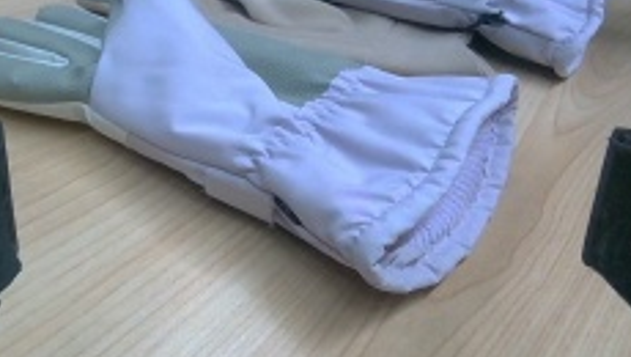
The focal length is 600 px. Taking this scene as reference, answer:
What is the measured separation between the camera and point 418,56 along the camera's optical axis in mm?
315

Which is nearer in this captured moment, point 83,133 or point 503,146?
point 503,146

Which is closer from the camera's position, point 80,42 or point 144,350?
point 144,350

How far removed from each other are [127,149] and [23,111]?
0.06m

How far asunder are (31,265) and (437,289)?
125 mm

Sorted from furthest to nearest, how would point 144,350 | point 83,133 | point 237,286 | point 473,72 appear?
1. point 473,72
2. point 83,133
3. point 237,286
4. point 144,350

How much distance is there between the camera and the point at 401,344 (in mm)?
171

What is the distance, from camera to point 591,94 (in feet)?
1.01

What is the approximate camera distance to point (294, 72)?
240mm

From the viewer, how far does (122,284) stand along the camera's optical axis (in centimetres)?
17.7

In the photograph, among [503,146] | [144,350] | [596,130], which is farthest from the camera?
[596,130]

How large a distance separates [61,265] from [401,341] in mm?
104

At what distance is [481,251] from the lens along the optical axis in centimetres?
20.6

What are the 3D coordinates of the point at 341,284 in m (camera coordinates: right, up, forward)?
(0.007, -0.032, 0.187)

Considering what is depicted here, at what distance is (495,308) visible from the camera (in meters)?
0.18

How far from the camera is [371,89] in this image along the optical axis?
0.21 m

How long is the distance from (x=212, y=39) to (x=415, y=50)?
0.438 ft

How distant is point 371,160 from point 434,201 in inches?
0.93

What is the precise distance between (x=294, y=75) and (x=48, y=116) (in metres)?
0.11

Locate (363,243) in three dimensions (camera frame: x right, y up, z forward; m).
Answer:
(0.012, -0.017, 0.164)

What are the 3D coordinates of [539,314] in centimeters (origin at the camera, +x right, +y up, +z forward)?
(6.4, -3.9, 18.5)

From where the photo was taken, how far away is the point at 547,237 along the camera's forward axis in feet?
0.70
